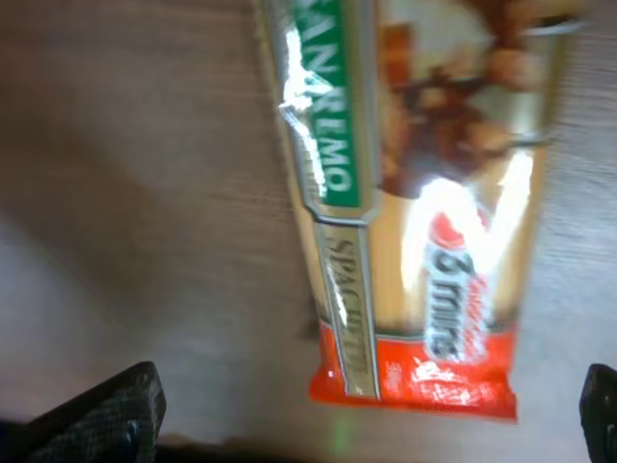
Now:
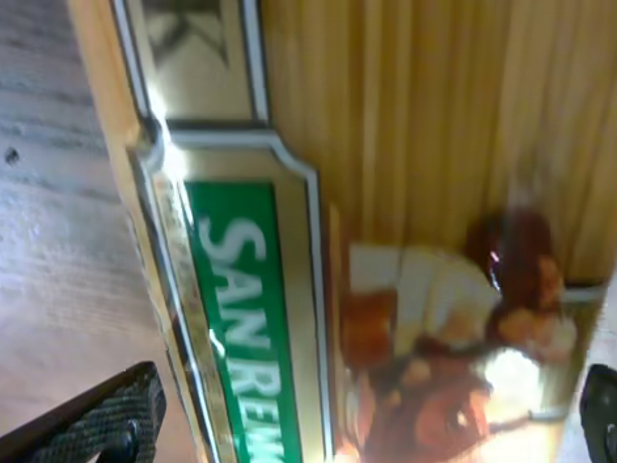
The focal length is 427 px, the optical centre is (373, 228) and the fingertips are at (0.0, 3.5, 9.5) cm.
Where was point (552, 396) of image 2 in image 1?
[532, 123]
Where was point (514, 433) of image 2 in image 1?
[505, 157]
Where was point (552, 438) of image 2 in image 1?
[540, 162]
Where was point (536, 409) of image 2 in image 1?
[524, 135]
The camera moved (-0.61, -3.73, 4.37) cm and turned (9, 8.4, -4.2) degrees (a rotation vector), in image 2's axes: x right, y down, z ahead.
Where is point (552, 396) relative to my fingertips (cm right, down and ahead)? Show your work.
In image 1: (532, 123)
Lens distortion: small
With the camera's turn undone = (532, 123) rotated by (-9, -8.4, 4.2) degrees = (465, 204)
Parallax in y = 204 - 396 = -192 px
Pixels from centre = 204 - 228 = -24 px
Depth = (focal length * move down - pixels from centre * move ahead) / parallax = (427 * (-3.73) - (-24) * 4.37) / (-192) = (-1592.71 - (-104.88)) / (-192) = -1487.83 / (-192) = 7.7 cm
Right of the camera = (x - centre x) * depth / focal length = (552 - 373) * 7.7 / 427 = 3.2 cm
Down from the camera = (y - centre y) * depth / focal length = (396 - 228) * 7.7 / 427 = 3.0 cm
Offset = (right, down, depth) - fingertips = (3.2, 3.0, 7.7) - (0.0, 3.5, 9.5) = (3.2, -0.5, -1.8) cm
Between the fingers? maybe
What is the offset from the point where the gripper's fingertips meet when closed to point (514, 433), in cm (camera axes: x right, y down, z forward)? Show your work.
In image 1: (505, 157)
Lens distortion: small
With the camera's turn undone = (505, 157) rotated by (-9, -8.4, 4.2) degrees = (440, 233)
Parallax in y = 233 - 433 = -200 px
Pixels from centre = 233 - 228 = 5 px
Depth = (focal length * move down - pixels from centre * move ahead) / parallax = (427 * (-3.73) - 5 * 4.37) / (-200) = (-1592.71 - 21.85) / (-200) = -1614.56 / (-200) = 8.1 cm
Right of the camera = (x - centre x) * depth / focal length = (514 - 373) * 8.1 / 427 = 2.7 cm
Down from the camera = (y - centre y) * depth / focal length = (433 - 228) * 8.1 / 427 = 3.9 cm
Offset = (right, down, depth) - fingertips = (2.7, 3.9, 8.1) - (0.0, 3.5, 9.5) = (2.7, 0.4, -1.4) cm
Between the fingers? maybe
